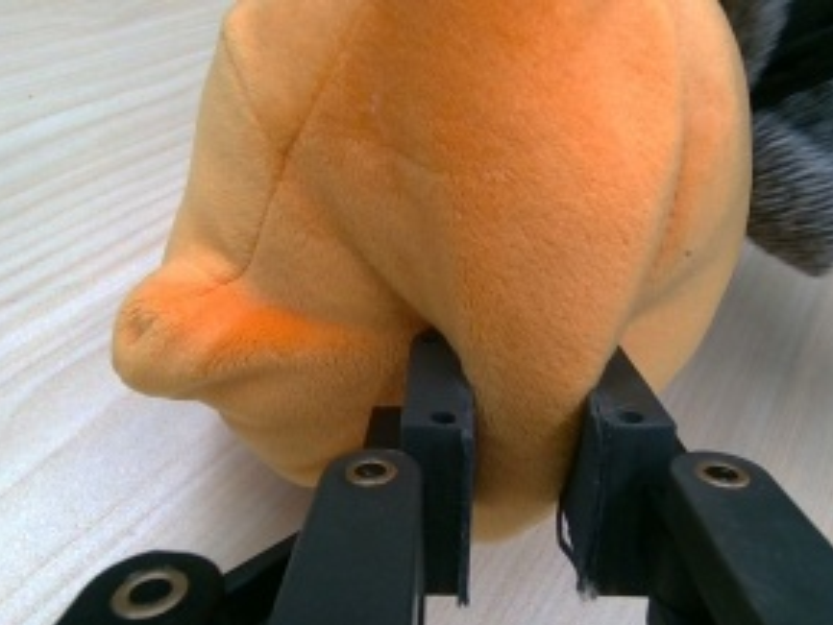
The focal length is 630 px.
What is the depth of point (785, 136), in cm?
15.6
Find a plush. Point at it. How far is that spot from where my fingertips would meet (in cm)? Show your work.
Where the fingertips would meet: pixel (509, 387), depth: about 11.4 cm
Plush: pixel (479, 217), depth: about 7.8 cm
Ahead = object depth - fingertip depth = 7.8 - 11.4 = -3.6 cm
Right of the fingertips: about -0.7 cm
Down from the fingertips: about -2.3 cm
Total distance = sqrt(ahead^2 + right^2 + down^2) = sqrt((-3.6)^2 + (-0.7)^2 + (-2.3)^2) = 4.3 cm
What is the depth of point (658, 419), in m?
0.078
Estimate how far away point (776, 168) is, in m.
0.157
